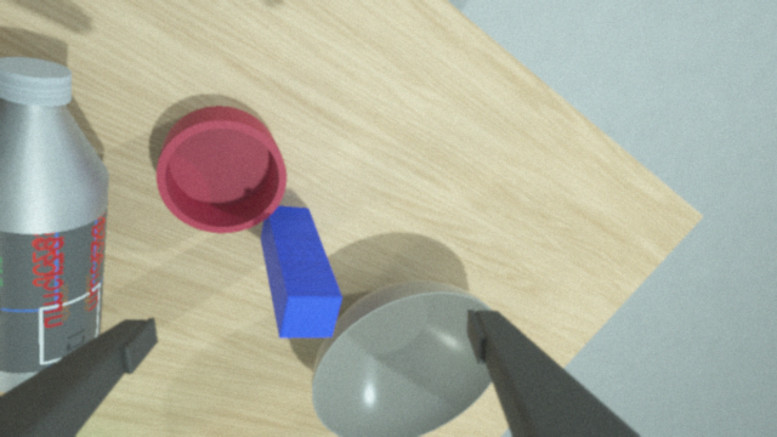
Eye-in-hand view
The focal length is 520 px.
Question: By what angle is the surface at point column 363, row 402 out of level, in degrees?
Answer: 55

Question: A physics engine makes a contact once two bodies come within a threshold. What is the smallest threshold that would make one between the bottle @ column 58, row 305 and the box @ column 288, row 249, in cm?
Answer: 9.0

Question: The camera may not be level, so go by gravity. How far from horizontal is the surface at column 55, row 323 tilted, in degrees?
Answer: 26

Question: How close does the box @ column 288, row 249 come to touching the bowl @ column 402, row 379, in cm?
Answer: 3.4

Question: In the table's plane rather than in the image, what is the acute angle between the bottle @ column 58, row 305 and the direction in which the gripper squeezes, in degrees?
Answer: 73

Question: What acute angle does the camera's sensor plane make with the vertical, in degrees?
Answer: 55

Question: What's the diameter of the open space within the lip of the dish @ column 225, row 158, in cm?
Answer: 6.3

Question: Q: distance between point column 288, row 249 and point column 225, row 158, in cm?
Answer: 7.0

